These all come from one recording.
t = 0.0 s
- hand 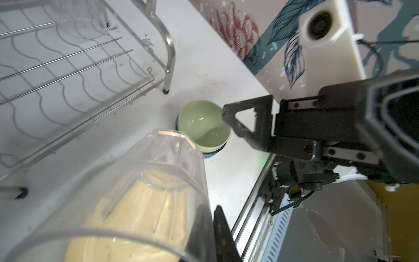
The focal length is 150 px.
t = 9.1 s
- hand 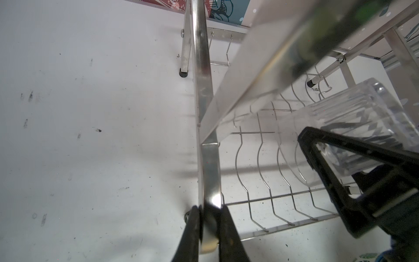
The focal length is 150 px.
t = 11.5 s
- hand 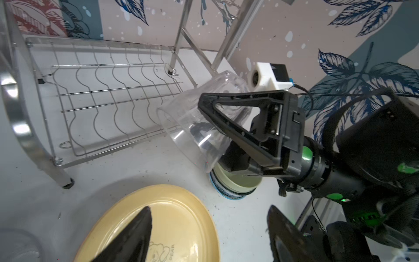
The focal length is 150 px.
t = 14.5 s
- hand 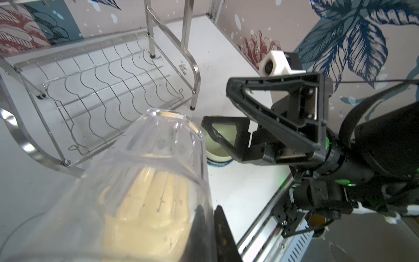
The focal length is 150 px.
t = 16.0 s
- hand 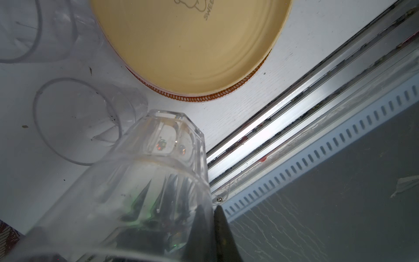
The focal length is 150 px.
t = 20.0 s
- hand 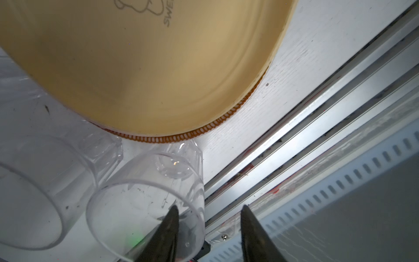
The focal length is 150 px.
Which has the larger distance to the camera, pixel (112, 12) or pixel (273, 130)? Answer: pixel (273, 130)
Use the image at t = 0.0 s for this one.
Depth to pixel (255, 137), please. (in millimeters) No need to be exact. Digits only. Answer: 172
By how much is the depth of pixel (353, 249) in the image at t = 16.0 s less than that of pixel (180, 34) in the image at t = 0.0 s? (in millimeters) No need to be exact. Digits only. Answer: 191
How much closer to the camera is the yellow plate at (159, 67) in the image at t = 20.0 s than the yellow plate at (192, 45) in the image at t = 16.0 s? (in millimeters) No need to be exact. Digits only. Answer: 53
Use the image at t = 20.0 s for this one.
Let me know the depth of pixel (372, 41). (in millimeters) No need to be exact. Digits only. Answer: 134
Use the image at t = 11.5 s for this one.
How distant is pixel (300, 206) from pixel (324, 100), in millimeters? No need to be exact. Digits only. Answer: 362
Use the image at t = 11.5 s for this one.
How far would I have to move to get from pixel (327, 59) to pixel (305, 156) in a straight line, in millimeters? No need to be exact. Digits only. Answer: 531
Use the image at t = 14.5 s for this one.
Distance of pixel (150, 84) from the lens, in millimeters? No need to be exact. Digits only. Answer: 467
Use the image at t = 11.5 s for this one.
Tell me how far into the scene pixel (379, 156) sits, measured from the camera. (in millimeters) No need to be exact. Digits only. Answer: 130
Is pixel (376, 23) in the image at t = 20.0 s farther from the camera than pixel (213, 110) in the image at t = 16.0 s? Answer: no
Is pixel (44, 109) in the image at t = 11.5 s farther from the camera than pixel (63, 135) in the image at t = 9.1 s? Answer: yes
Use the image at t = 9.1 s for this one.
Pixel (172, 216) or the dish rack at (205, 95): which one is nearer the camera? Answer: dish rack at (205, 95)
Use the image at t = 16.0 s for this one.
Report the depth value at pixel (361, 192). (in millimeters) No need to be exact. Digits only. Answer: 269
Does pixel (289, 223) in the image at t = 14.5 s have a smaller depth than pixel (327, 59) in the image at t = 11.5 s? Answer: yes
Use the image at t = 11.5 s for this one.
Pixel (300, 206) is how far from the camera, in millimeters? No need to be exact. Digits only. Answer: 462
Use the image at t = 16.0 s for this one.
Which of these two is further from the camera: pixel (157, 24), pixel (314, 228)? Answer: pixel (314, 228)
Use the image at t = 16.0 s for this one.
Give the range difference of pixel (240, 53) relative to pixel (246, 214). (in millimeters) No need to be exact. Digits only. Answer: -109
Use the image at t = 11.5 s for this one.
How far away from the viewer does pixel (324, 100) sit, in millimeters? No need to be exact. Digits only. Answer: 545
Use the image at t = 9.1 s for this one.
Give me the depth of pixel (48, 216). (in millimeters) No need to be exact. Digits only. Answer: 172
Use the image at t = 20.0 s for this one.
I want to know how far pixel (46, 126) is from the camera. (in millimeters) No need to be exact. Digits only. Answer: 182
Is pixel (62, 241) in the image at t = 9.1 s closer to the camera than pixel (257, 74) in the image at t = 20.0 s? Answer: no
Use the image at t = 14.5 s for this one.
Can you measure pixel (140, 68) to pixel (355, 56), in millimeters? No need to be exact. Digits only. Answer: 658
